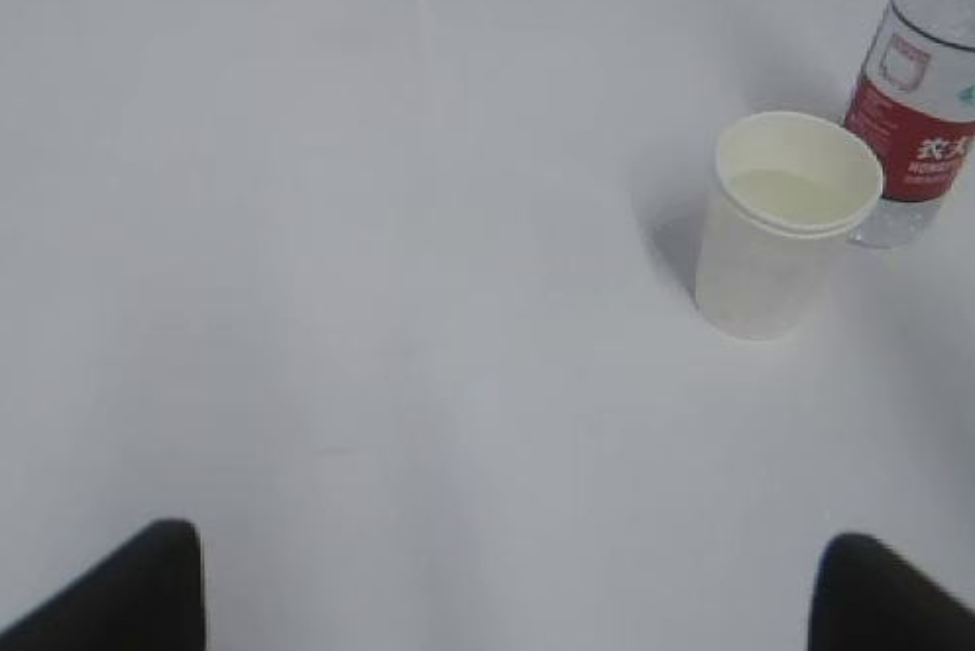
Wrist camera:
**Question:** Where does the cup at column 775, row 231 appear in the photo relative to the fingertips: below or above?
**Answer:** above

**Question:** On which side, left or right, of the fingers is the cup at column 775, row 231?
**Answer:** right

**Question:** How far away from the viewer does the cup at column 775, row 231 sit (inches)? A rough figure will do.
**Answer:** 16

